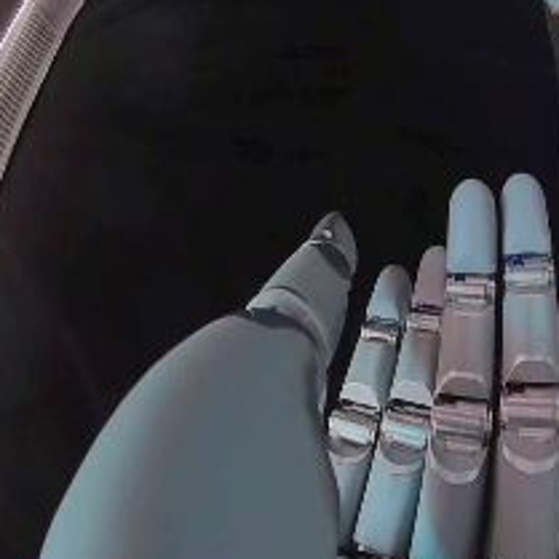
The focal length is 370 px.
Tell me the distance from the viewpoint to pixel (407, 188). Around 56.4 cm.
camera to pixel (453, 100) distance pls 58.1 cm, roughly.
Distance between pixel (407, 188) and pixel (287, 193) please My estimate is 20.2 cm.
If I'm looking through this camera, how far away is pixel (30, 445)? That's 65.5 cm.
